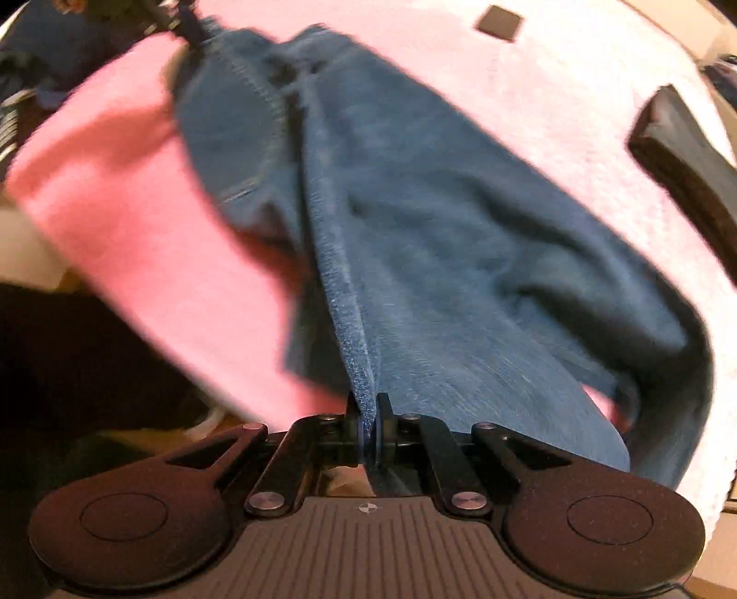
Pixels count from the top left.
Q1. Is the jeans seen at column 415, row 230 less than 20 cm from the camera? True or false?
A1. False.

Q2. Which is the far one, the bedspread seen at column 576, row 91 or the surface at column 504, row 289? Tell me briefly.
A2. The bedspread seen at column 576, row 91 is deeper.

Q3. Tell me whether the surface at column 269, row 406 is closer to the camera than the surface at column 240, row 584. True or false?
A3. False.

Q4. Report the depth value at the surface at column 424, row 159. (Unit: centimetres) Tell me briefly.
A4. Roughly 29.9 cm.

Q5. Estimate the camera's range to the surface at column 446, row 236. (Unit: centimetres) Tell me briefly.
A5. About 27.8 cm.

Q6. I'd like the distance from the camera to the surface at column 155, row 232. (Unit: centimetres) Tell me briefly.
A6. About 27.8 cm from the camera.

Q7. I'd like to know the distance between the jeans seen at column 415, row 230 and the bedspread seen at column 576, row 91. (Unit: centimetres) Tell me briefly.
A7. They're about 40.5 cm apart.

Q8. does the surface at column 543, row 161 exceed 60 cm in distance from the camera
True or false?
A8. False.

